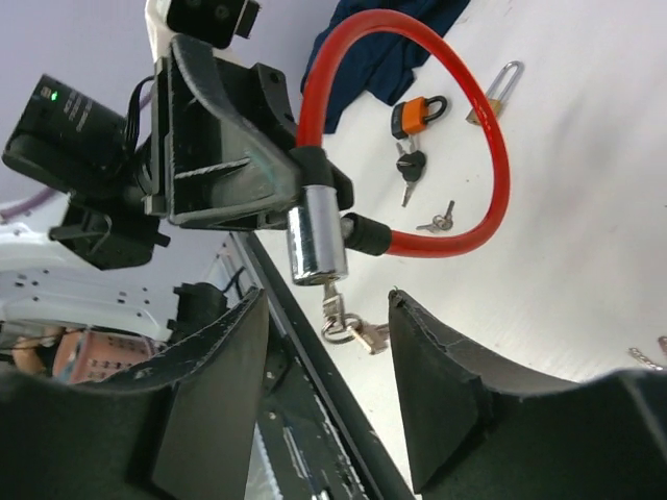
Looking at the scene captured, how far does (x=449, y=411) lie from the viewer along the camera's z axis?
0.075 metres

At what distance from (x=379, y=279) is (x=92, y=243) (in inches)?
11.52

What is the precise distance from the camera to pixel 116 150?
0.264m

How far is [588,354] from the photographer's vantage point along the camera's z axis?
0.286m

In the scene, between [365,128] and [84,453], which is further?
[365,128]

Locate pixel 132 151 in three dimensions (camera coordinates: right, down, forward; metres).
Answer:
(-0.133, -0.066, 0.269)

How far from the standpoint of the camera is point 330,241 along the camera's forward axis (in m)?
0.168

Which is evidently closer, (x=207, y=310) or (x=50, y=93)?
(x=50, y=93)

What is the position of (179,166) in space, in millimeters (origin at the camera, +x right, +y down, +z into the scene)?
(-78, -43, 206)

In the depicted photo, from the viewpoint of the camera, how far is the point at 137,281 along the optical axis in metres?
0.512

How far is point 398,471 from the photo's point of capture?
37.5cm

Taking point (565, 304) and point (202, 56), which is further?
point (565, 304)

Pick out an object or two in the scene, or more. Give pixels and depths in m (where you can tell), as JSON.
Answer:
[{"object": "orange padlock", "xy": [418, 110], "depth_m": 0.488}, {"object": "red looped cable lock", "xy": [498, 156]}]

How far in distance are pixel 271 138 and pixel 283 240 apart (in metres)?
0.462

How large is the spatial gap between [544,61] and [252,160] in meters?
0.351

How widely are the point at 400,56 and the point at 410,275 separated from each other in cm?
31.1

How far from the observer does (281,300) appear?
63.1 centimetres

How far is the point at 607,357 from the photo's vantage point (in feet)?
0.906
